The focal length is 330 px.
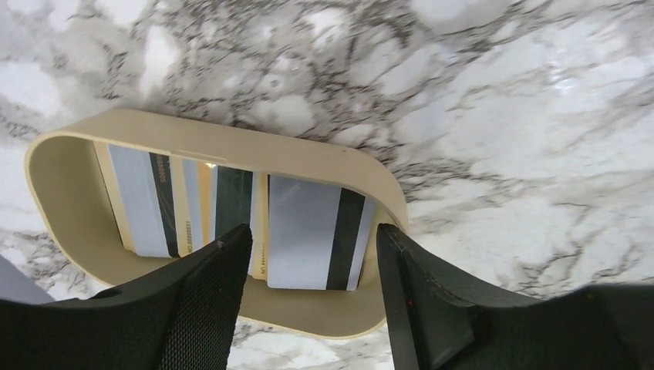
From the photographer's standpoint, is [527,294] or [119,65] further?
[527,294]

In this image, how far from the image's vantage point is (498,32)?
134 millimetres

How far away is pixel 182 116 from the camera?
180 mm

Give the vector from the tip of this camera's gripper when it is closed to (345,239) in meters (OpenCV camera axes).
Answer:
(0.016, 0.009, 0.037)

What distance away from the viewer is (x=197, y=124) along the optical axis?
0.554 ft

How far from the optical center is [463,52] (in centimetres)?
14.0

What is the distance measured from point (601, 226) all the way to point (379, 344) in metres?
0.161

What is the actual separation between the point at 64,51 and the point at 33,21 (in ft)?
0.057

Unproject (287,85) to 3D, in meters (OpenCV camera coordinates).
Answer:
(-0.021, -0.050, 0.161)

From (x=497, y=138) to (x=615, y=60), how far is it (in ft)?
0.166

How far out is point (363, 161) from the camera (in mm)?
163

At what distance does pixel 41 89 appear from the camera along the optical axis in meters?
0.187

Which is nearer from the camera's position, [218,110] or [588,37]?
[588,37]

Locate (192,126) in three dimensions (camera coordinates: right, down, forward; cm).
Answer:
(-6.9, -3.2, 16.7)

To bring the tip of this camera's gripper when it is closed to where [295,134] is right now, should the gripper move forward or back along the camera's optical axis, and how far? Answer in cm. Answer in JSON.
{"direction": "forward", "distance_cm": 2.4}

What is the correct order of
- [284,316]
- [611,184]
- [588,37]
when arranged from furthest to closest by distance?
[284,316]
[611,184]
[588,37]

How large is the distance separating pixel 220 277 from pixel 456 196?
12.5 cm

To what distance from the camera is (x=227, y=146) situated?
0.498 ft

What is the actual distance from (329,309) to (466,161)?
113 millimetres

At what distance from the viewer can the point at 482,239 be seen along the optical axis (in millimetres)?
185

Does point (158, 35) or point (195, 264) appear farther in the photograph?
point (158, 35)

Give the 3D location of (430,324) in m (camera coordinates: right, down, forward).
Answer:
(0.023, 0.031, 0.077)

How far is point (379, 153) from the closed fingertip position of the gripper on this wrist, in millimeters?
53

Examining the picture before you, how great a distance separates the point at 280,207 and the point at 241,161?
4.4cm

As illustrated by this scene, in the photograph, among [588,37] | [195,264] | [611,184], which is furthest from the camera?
[611,184]

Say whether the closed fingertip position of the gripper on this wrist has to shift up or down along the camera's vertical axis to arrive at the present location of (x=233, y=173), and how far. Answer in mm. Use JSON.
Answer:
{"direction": "up", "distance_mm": 27}

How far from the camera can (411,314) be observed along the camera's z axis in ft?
0.306
